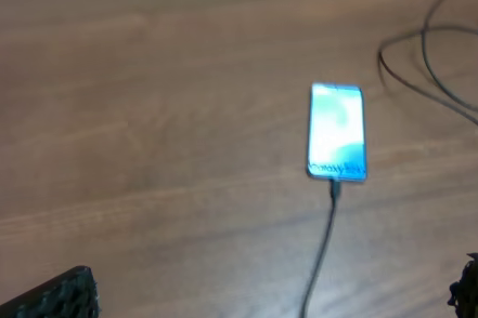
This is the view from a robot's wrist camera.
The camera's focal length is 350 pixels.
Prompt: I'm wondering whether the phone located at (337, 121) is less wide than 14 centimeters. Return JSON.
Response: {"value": true}

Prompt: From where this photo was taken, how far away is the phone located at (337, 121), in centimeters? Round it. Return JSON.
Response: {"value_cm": 49}

